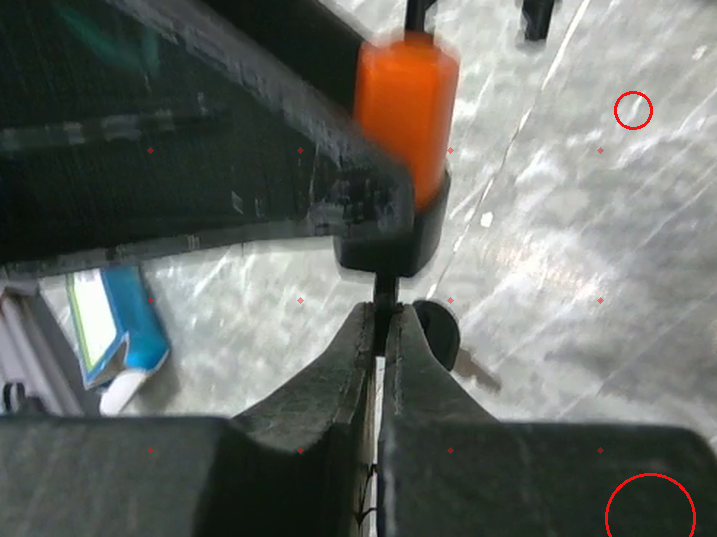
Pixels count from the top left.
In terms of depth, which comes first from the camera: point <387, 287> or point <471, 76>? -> point <387, 287>
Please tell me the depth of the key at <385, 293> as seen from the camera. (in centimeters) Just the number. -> 14.0
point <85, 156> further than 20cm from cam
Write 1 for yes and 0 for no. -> 0
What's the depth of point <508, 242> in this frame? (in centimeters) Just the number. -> 27.4
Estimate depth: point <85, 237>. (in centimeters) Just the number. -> 10.7
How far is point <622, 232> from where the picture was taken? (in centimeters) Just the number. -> 23.8
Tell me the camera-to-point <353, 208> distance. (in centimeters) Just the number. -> 10.0
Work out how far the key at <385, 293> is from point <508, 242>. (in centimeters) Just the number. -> 15.1
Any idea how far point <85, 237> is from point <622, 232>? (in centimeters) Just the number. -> 20.9
